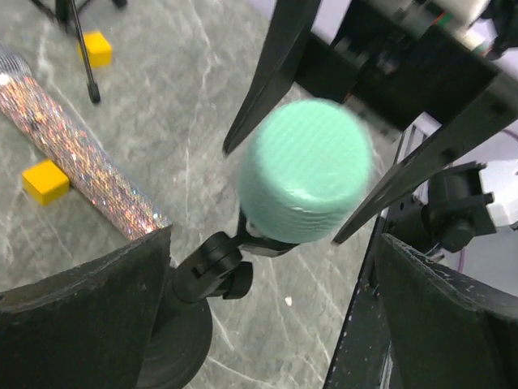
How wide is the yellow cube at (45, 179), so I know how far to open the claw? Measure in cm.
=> 3.2 centimetres
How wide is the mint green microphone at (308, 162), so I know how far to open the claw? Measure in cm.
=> 3.8 centimetres
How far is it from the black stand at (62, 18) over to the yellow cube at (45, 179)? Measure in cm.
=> 20.4 centimetres
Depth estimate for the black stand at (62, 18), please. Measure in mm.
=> 380 millimetres
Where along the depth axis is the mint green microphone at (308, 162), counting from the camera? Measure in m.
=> 0.100 metres
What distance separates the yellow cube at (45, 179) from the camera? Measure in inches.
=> 11.6 inches
